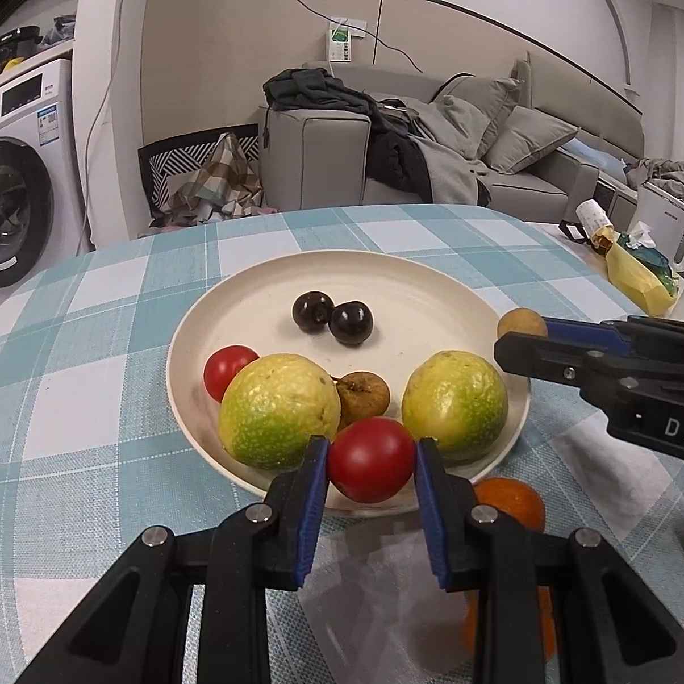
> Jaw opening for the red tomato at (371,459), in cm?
Edge to edge, the red tomato at (371,459) spans 3.0 centimetres.
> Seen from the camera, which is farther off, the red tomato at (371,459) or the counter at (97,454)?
Between the red tomato at (371,459) and the counter at (97,454), the one lying at greater depth is the counter.
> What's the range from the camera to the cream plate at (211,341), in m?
The depth of the cream plate at (211,341) is 0.191 metres.
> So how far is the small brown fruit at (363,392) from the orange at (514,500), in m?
Straight-line distance, the small brown fruit at (363,392) to the orange at (514,500): 0.079 metres.
